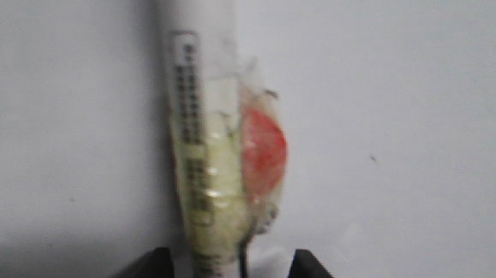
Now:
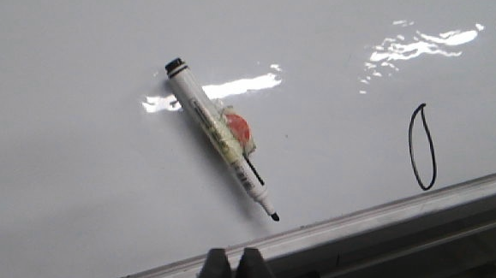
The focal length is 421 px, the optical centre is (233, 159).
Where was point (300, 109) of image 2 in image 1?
[412, 96]
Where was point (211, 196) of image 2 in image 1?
out of view
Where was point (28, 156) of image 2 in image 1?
out of view
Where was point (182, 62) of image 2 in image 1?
out of view
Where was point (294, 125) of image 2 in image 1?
[389, 135]
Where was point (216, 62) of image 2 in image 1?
out of view
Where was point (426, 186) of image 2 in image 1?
out of view
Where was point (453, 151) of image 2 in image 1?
out of view
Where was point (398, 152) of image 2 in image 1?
out of view
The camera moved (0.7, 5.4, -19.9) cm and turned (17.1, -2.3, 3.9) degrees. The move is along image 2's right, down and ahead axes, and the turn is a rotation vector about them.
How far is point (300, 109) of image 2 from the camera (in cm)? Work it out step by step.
In image 1: (412, 96)
Lens distortion: small
Corrected for the turn = (412, 96) rotated by (-17.1, 2.3, -3.9) degrees = (431, 210)
Disparity in x = 431 - 300 = 131 px
Pixels from centre = 431 - 233 = 198 px
Depth = (focal length * move right - pixels from centre * move ahead) / disparity = (421 * 0.7 - 198 * (-19.9)) / 131 = (294.7 - (-3940.2)) / 131 = 4234.9 / 131 = 32.3 cm
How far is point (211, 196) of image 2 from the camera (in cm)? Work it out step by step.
In image 1: out of view, so can't triangulate
Depth by eye ~ 31.5 cm
